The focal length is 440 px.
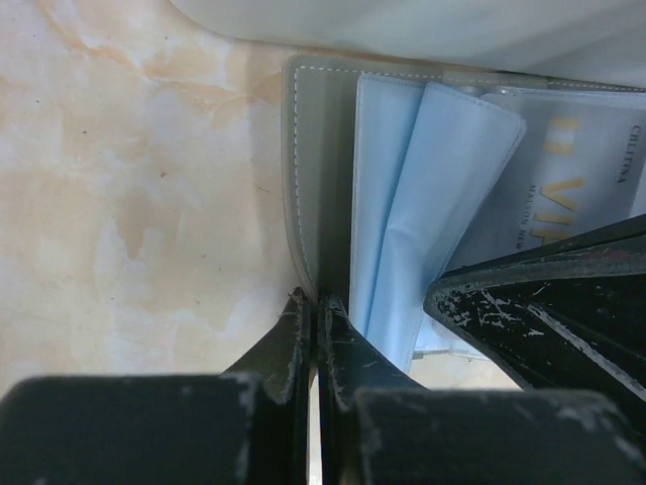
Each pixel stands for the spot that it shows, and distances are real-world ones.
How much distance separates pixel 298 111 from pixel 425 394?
0.122 meters

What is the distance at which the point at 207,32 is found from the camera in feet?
0.429

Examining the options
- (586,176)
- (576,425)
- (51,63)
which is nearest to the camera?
(576,425)

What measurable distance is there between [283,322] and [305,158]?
0.194 ft

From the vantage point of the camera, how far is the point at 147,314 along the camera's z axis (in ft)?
0.465

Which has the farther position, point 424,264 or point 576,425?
point 424,264

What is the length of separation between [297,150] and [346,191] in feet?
0.070

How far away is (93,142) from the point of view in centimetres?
12.9

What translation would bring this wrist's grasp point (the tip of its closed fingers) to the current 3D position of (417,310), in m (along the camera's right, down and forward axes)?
(0.035, 0.004, 0.001)

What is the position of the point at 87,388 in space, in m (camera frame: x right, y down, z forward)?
(-0.018, 0.011, 0.033)

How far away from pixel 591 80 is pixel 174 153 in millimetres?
149

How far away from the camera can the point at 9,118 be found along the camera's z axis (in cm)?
12.2

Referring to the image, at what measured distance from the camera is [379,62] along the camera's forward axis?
143mm

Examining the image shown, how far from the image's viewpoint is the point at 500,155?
13.5cm

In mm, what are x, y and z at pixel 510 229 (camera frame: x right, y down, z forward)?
(63, -4, 148)

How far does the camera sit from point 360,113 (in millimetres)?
136

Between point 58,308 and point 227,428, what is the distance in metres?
0.129

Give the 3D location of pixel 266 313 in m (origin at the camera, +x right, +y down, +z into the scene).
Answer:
(-0.020, 0.025, 0.152)

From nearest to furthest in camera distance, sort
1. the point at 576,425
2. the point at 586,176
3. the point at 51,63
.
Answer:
the point at 576,425 < the point at 51,63 < the point at 586,176

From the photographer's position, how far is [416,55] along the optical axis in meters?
0.143

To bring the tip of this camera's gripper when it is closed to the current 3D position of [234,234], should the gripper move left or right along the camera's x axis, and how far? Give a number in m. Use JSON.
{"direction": "left", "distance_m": 0.027}

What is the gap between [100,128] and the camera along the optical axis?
12.8cm

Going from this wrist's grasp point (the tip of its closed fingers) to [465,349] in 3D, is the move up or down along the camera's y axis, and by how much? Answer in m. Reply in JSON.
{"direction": "down", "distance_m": 0.022}

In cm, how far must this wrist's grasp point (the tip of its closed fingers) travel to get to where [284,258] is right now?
1.8

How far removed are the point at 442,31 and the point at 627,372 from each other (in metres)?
0.103
